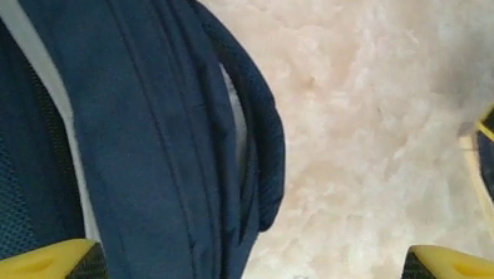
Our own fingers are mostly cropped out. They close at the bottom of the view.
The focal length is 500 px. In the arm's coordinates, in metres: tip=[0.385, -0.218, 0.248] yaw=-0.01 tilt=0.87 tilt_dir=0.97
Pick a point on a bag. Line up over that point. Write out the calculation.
Bag: at (45, 102)
Where the gripper would land: (56, 227)
Offset right in the picture ~ -0.012 m
Offset up in the picture ~ 0.058 m
Picture right, in the arm's axes = (cos(yaw), sin(yaw)) = (cos(-0.01), sin(-0.01)) = (1.000, -0.010)
Picture up, in the arm's axes = (-sin(yaw), cos(yaw)) = (0.010, 1.000)
Move = offset right * picture right + offset up * picture up = -0.012 * (1.000, -0.010) + 0.058 * (0.010, 1.000) = (-0.011, 0.058) m
Goal = tip + move = (0.385, -0.218) + (-0.011, 0.058) = (0.374, -0.160) m
Length of the move = sqrt((-0.011)**2 + 0.058**2) = 0.059 m
Lined up before the move (within 0.02 m)? 0.059 >= 0.02, so no
